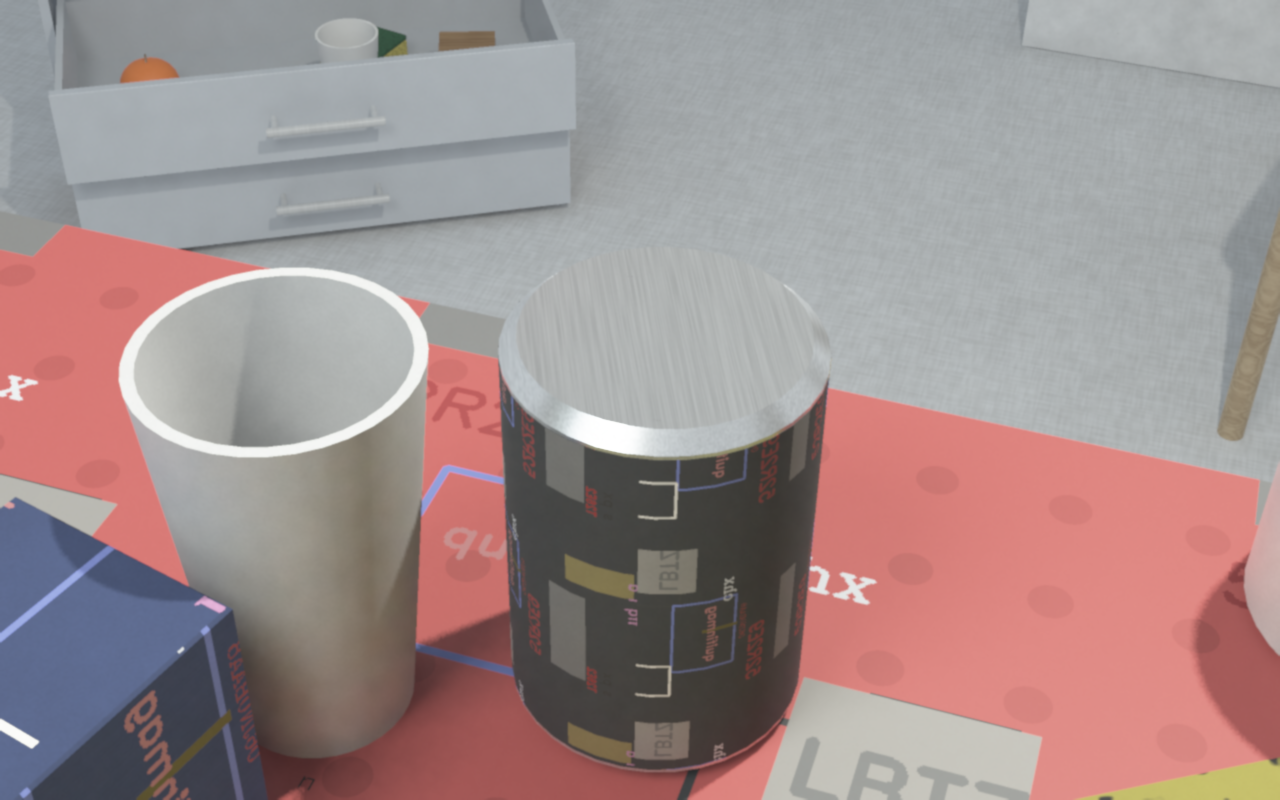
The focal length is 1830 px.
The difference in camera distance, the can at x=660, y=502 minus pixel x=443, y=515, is -13.1 cm.
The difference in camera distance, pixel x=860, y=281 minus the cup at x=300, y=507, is 177.5 cm.
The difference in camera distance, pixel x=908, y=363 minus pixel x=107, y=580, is 165.2 cm.
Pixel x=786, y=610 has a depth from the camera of 43.0 cm.
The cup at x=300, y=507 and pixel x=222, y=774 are 6.6 cm apart.
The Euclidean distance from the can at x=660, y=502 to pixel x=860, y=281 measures 180.0 cm.
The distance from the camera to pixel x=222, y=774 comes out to 40.5 cm.
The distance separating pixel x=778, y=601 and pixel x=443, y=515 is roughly 13.0 cm.
